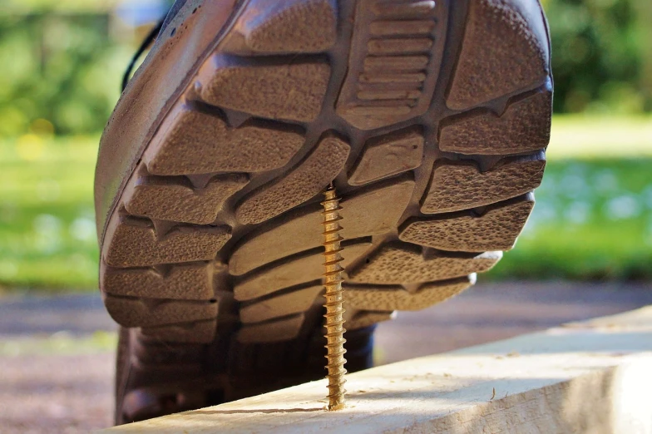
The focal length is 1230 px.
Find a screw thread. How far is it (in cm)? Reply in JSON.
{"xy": [333, 301], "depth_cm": 29.3}
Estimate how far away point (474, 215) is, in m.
0.296
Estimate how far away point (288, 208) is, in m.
0.289
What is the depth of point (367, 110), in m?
0.259
